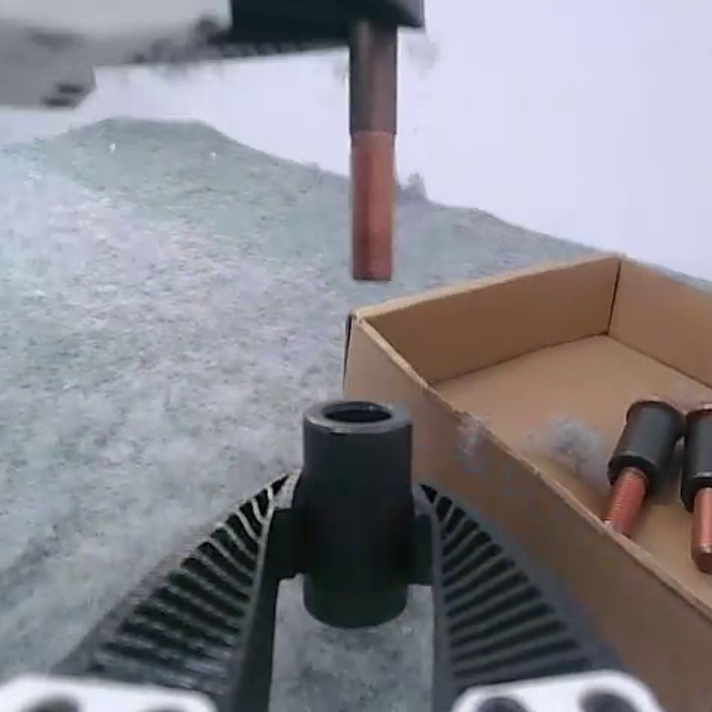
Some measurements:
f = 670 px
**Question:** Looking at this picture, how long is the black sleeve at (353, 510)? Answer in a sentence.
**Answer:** I'd say 38 mm.

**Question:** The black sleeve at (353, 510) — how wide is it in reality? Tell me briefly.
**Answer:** 19 mm

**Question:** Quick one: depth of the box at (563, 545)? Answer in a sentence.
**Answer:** It's 163 mm away.

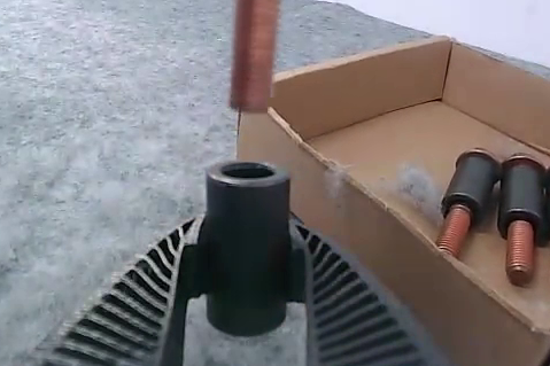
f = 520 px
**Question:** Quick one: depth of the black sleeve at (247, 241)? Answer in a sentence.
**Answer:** It's 109 mm away.

